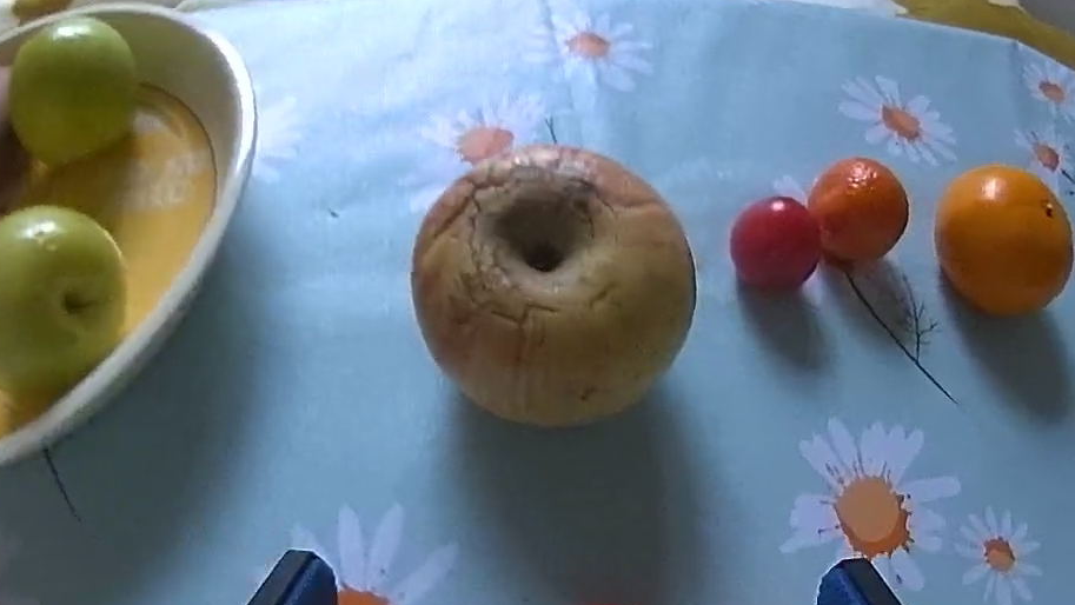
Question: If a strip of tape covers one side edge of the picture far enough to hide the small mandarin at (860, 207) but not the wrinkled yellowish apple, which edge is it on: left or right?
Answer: right

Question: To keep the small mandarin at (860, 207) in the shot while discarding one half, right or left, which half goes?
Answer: left

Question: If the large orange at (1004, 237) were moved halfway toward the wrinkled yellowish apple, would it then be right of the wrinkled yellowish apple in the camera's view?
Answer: yes

